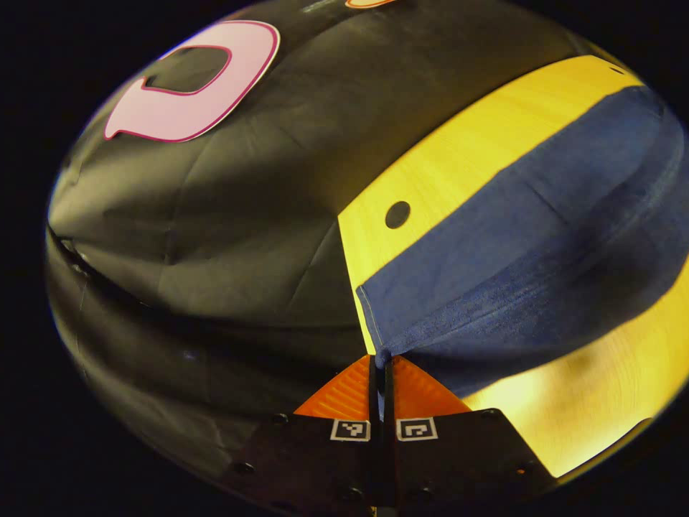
How much distance separates the camera from point (311, 122) in millimeters? Roughly is fine.
Maybe 291 millimeters.
Is the distance from the camera to point (301, 148) greater than the distance to point (253, 337)? (Y/N)
N
Is it point (493, 202) or point (325, 131) that's farther from the camera?
Point (325, 131) is deeper.
I want to know how far point (320, 398) is from the camera. (in millimeters) Roughly is fine.
It's roughly 88 millimeters from the lens.
